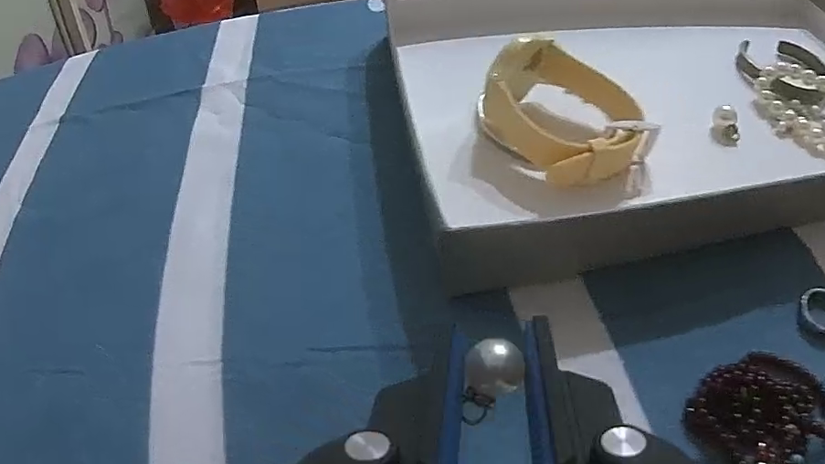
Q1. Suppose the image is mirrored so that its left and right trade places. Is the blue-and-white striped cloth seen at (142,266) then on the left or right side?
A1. Right.

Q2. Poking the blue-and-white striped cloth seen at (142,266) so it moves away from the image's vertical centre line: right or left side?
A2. Right.

